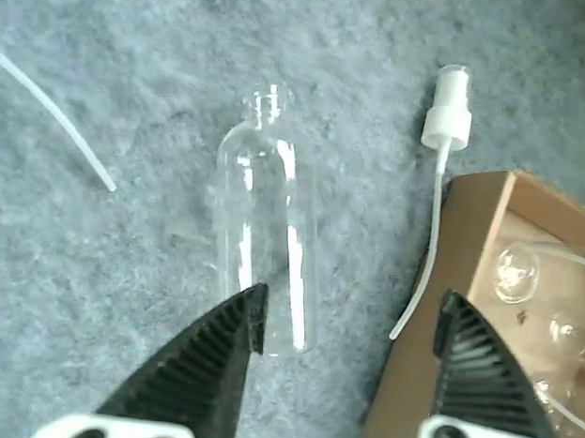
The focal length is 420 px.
Let me know the depth of the spot at (x=499, y=341). Measure in cm. Answer in a sentence. The spot at (x=499, y=341) lies at roughly 9.9 centimetres from the camera.
Let me know the depth of the grey carpet @ (x=106, y=276). Measure in cm. Answer in a sentence. The grey carpet @ (x=106, y=276) lies at roughly 17.7 centimetres from the camera.
Let me know the depth of the spot at (x=272, y=378). Measure in cm. Answer in a sentence. The spot at (x=272, y=378) lies at roughly 20.4 centimetres from the camera.
Let me know the depth of the spot at (x=578, y=333). Measure in cm. Answer in a sentence. The spot at (x=578, y=333) lies at roughly 27.4 centimetres from the camera.
Let me know the depth of the spot at (x=181, y=67). Measure in cm. Answer in a sentence. The spot at (x=181, y=67) lies at roughly 18.5 centimetres from the camera.
